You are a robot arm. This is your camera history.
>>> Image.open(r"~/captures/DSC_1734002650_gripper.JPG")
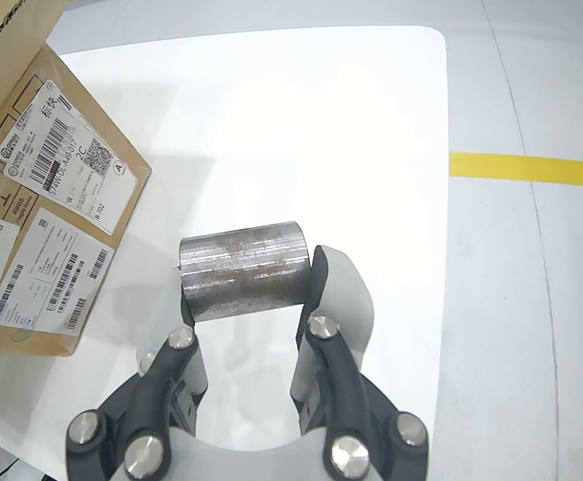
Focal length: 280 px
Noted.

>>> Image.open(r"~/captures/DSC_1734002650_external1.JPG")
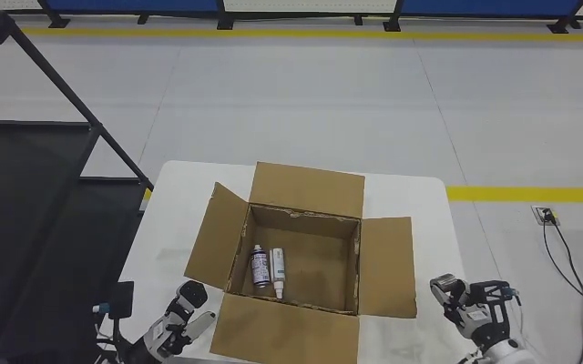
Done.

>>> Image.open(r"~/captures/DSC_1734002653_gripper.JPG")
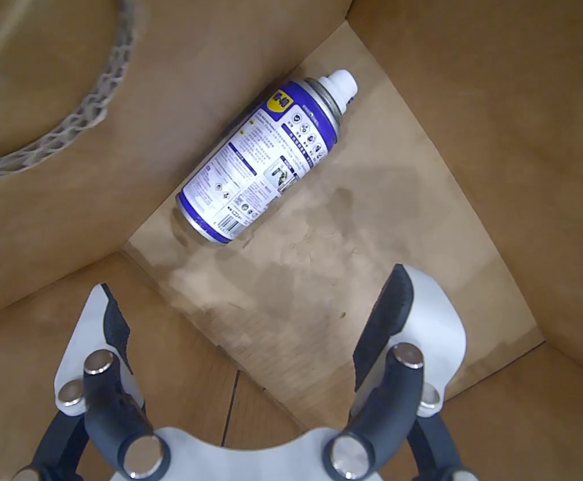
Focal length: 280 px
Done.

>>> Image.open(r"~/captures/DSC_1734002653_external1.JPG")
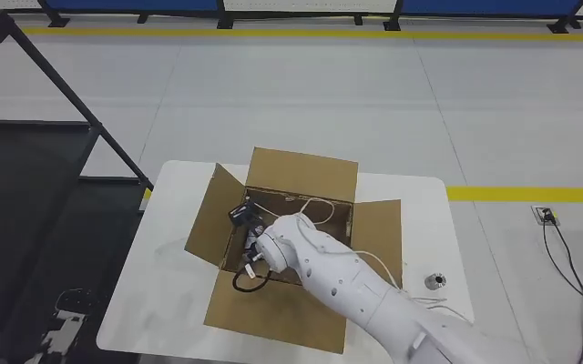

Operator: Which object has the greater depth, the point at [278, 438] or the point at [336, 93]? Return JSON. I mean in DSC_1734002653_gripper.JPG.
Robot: {"value": "point at [278, 438]"}
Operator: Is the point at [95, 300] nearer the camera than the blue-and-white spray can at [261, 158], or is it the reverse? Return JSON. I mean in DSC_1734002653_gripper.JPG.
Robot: {"value": "point at [95, 300]"}
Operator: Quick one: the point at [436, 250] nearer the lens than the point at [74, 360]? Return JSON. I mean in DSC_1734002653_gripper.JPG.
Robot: {"value": false}
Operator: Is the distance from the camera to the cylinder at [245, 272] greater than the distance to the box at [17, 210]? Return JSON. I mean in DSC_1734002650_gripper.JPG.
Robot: {"value": false}
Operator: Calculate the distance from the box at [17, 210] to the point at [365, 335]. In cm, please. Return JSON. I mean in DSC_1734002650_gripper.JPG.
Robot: {"value_cm": 25.8}
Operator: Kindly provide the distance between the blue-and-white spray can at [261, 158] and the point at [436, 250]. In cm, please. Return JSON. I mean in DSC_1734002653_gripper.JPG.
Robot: {"value_cm": 14.5}
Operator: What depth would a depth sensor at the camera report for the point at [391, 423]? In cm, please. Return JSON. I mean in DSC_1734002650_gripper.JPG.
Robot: {"value_cm": 6.8}
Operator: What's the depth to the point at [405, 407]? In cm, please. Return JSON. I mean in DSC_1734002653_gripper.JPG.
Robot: {"value_cm": 6.5}
